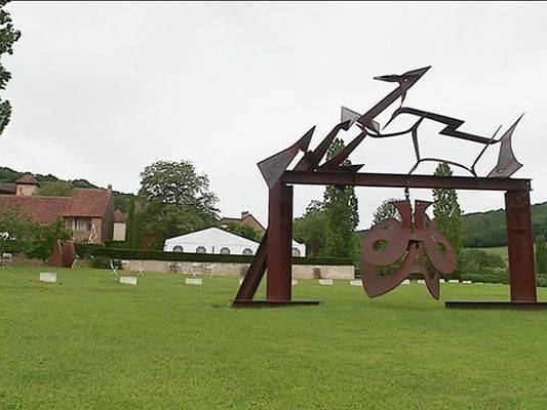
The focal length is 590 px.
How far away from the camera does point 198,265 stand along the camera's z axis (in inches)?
1529

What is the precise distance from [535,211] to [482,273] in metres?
14.5

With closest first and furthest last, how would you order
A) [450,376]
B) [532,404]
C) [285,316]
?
[532,404] → [450,376] → [285,316]

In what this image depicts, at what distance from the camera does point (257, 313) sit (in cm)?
1211

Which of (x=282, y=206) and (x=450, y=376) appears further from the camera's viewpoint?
(x=282, y=206)

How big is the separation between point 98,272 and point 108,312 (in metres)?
19.8

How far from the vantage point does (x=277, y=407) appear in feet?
16.3

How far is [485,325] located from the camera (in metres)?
10.9

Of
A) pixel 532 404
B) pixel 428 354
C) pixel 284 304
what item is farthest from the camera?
pixel 284 304

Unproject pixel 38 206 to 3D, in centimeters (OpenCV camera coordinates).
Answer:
(-2113, 14, 5273)

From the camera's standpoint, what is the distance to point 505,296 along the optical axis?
20073 mm

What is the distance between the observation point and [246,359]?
6.97m

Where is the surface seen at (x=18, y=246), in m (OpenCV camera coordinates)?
(-14.69, 2.40, 33.84)

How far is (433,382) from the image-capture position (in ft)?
19.7

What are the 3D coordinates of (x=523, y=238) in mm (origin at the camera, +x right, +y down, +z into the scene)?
(6199, 826, 14684)

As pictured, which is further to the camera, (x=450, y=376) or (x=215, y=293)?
(x=215, y=293)

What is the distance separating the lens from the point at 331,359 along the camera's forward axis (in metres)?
7.15

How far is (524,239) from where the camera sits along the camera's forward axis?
14.7 meters

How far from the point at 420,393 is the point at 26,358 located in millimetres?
4309

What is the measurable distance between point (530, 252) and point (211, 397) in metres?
11.5

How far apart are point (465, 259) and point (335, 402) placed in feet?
145

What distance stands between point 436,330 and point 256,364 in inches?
177
